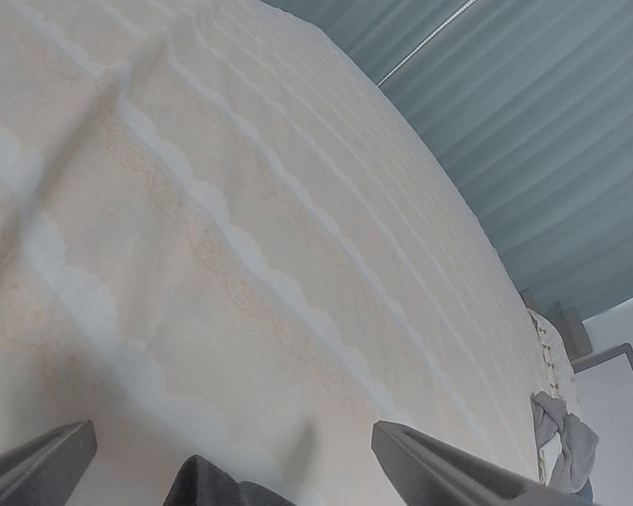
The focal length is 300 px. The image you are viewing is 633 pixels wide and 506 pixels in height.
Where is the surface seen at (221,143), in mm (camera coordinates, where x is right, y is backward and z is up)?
(-53, -168, 66)

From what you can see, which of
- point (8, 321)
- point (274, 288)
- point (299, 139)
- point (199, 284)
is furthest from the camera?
point (299, 139)

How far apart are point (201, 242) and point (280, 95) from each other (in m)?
0.222

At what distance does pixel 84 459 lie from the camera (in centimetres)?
5.2

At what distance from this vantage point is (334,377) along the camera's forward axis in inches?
5.66

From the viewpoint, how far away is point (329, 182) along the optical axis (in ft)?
0.815

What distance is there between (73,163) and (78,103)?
3.9 cm

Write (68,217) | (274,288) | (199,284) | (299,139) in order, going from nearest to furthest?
(68,217) → (199,284) → (274,288) → (299,139)

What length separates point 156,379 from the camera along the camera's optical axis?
0.265 feet

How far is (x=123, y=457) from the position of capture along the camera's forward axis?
0.201 ft

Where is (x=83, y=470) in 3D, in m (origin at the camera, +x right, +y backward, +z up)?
(-0.058, -0.052, -0.058)

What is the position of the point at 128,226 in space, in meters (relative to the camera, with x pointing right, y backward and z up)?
(-0.069, -0.099, 0.011)

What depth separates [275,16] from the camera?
1.968ft

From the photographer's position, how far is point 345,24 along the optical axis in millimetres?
1197

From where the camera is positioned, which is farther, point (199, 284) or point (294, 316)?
point (294, 316)

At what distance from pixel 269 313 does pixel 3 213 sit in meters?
0.110

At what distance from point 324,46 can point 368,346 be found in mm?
876

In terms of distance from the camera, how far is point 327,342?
0.499 feet

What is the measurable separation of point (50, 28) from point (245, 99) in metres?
0.147

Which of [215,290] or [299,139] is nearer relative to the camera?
[215,290]

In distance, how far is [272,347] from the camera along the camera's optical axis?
12.4 centimetres

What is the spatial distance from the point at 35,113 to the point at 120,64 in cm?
7.0

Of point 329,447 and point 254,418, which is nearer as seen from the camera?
point 254,418
